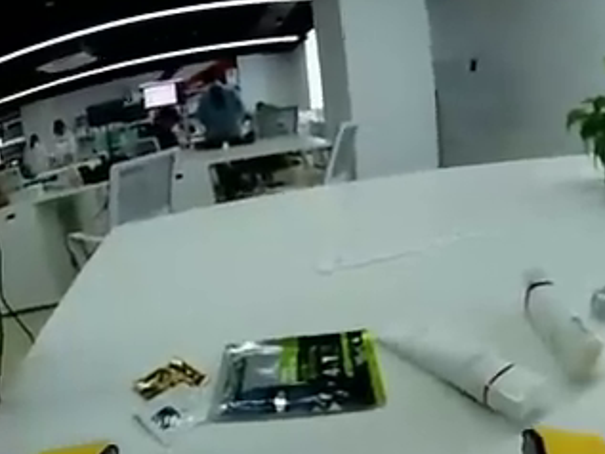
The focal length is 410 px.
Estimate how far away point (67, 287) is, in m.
2.33
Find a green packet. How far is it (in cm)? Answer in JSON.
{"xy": [294, 371], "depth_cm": 38.8}
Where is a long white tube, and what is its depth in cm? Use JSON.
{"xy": [466, 369], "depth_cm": 32.5}
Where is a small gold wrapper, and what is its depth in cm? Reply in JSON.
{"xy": [159, 376], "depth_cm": 39.3}
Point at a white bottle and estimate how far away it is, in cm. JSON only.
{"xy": [560, 329], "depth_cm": 33.5}
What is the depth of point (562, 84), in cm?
246.4
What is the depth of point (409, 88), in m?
3.01
